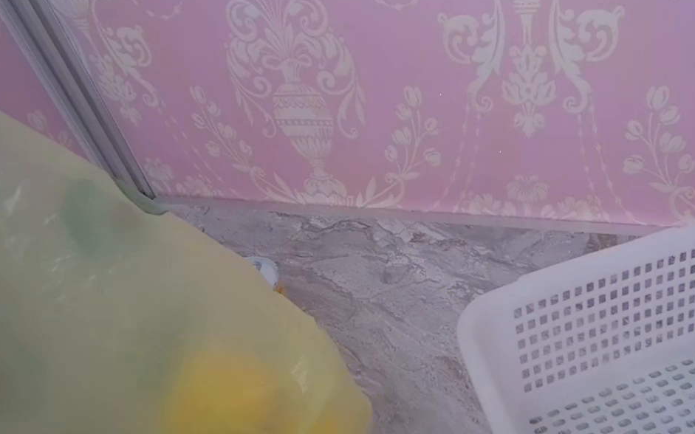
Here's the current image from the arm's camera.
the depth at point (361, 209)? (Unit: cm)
Roughly 67.4 centimeters from the viewpoint.
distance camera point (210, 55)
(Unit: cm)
It's 66.8 centimeters away.
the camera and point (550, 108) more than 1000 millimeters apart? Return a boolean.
false
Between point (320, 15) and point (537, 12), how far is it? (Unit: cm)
approx 23.3 centimeters
